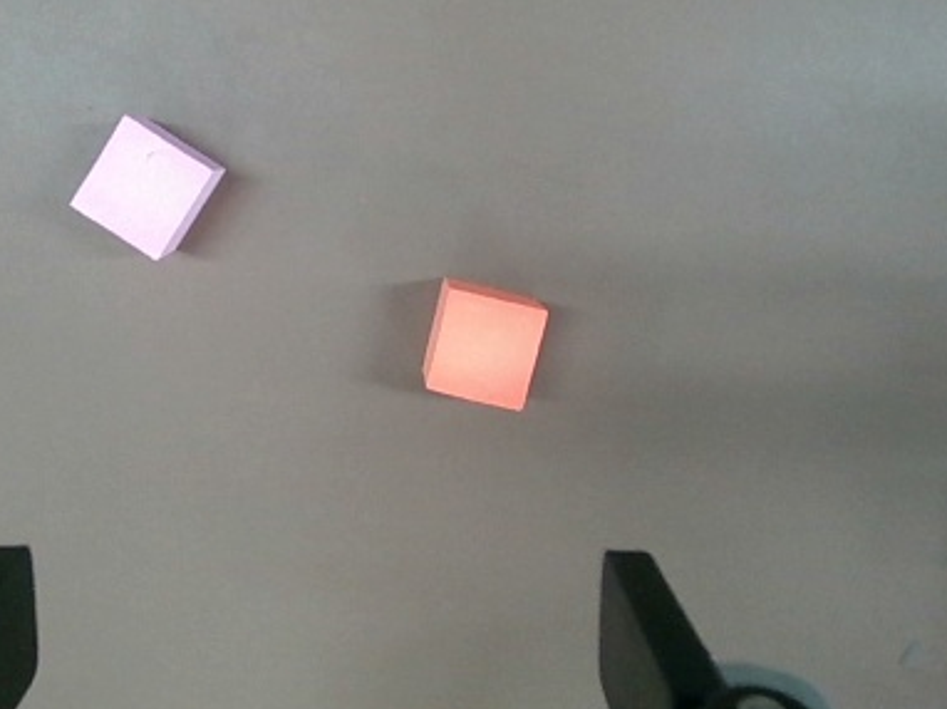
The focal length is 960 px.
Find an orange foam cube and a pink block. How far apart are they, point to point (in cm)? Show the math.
Orange foam cube: pixel (487, 330), depth ≈ 56.3 cm
Pink block: pixel (147, 189), depth ≈ 55.7 cm
Gap across the image ≈ 21.4 cm
Depth gap = 56.3 - 55.7 = 0.6 cm
Total distance = sqrt(gap across the image^2 + depth gap^2) = sqrt(21.4^2 + 0.6^2) = 21.4 cm
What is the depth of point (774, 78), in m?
0.61
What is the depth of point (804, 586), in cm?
64.3
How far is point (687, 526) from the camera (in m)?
0.64
